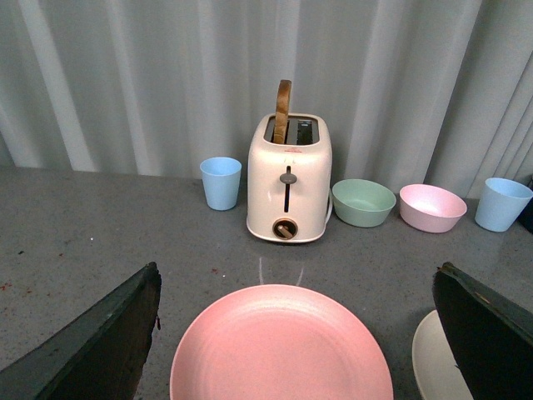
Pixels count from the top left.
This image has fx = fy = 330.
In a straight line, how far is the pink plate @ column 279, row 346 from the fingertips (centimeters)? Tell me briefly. From the fingertips, the distance to the pink plate @ column 279, row 346 comes to 32.7 centimeters.
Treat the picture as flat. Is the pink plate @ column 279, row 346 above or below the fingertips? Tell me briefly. In the picture, the pink plate @ column 279, row 346 is below the fingertips.
